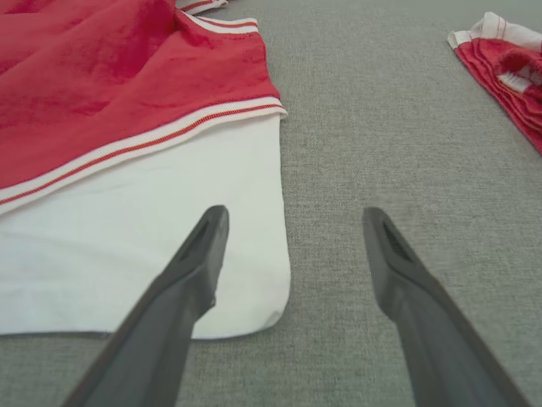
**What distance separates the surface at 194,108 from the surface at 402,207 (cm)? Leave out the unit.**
12.3

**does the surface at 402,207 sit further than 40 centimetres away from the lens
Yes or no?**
No

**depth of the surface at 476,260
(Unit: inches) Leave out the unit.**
5.7

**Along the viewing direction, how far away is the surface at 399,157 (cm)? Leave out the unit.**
17.9

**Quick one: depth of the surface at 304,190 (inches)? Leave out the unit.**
6.5

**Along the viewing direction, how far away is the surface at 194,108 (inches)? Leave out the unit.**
7.5

